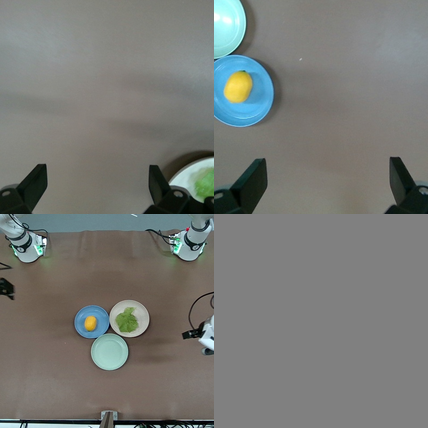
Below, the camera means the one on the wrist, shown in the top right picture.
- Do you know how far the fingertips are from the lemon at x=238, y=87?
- 0.442 meters.
